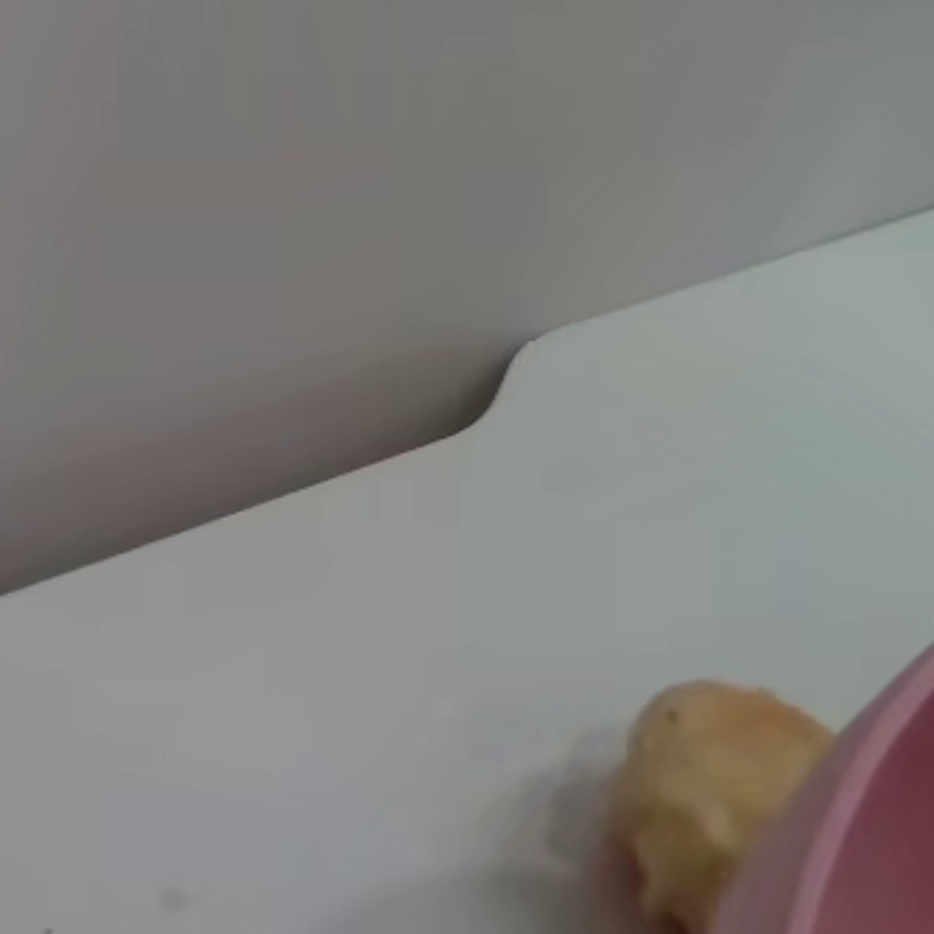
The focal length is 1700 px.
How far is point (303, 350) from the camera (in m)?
0.436
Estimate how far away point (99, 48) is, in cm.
33.2
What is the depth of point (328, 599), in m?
0.399
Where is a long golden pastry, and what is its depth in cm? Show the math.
Pixel: (714, 784)
Opposite edges: (638, 875), (762, 689)
Apparent span = sqrt((762 - 638)**2 + (875 - 689)**2) = 224 px
Actual span ~ 4.6 cm
Depth = focal length * actual span / apparent span = 1700 * 4.6 / 224 = 34.9 cm
